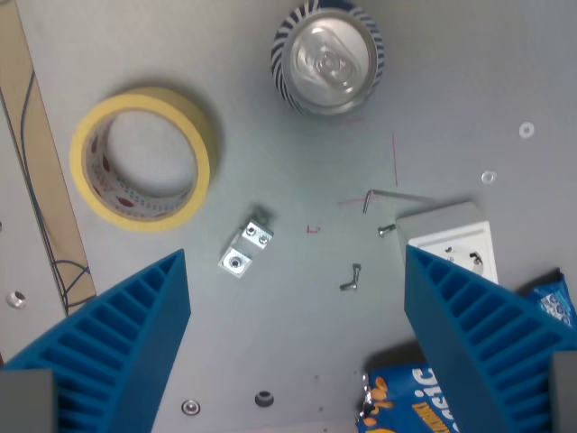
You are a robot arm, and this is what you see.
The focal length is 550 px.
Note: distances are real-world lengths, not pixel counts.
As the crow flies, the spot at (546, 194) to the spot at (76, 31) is 387mm.
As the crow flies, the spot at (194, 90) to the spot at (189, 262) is 144mm.
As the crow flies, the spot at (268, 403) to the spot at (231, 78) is 298mm.
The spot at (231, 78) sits 416mm from the camera.
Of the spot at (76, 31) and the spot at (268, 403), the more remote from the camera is the spot at (268, 403).
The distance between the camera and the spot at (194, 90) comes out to 419mm.
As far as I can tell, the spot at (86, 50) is 408mm from the camera.
